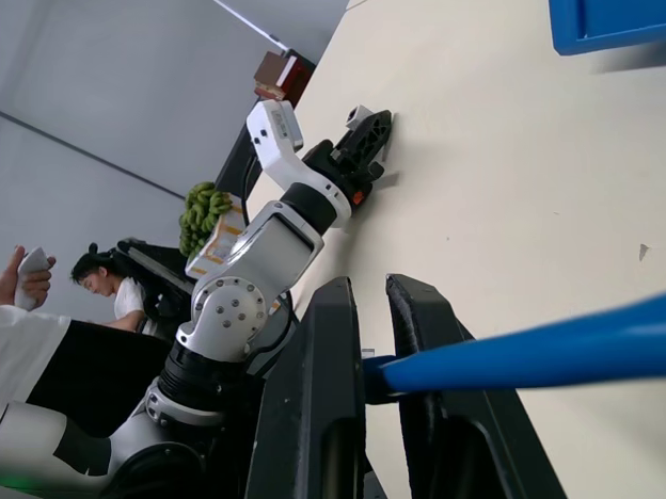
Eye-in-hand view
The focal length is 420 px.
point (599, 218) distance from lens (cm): 18.8
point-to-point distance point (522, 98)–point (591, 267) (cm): 12.3
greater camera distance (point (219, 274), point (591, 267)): point (219, 274)
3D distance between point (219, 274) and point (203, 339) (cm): 5.0
